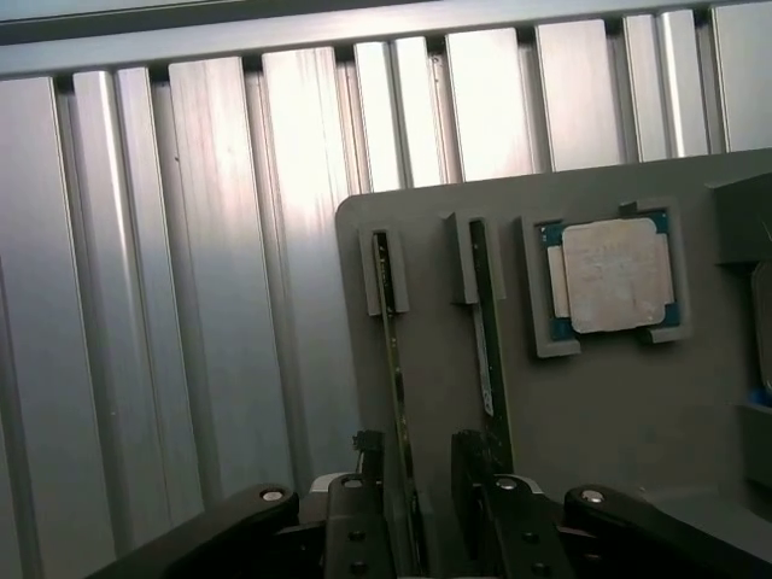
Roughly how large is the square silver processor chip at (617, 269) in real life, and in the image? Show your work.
Physical size ≈ 4.3 cm
Opposite edges: (612, 220), (623, 328)
Size in the image = √((623 − 612)² + (328 − 220)²) = 109 px
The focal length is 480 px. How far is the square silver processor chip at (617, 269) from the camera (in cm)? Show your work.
Distance = focal length × physical size ÷ size in the image = 480 × 4.3 ÷ 109 = 18.9 cm
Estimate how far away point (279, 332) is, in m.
0.205
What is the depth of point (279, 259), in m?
0.206
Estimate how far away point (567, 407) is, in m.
0.199
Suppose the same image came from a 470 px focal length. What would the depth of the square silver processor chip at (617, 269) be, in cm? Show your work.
Distance = focal length × physical size ÷ size in the image = 470 × 4.3 ÷ 109 = 18.5 cm
